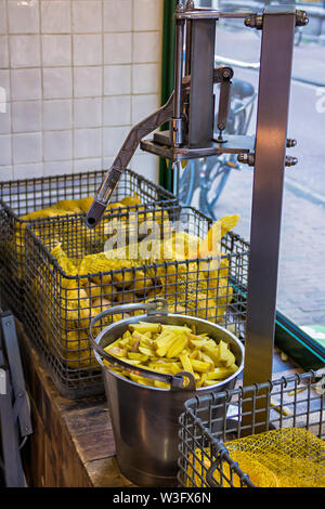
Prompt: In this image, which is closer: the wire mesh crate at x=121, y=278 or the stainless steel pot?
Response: The stainless steel pot is closer to the camera.

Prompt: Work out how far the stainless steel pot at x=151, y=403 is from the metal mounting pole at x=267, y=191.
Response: About 47 cm apart.

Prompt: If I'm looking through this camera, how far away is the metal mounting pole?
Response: I'd estimate 185 cm.

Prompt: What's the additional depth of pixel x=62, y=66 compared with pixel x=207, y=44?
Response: Looks like 114 cm.

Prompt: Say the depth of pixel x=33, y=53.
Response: Pixel x=33, y=53 sits about 290 cm away.

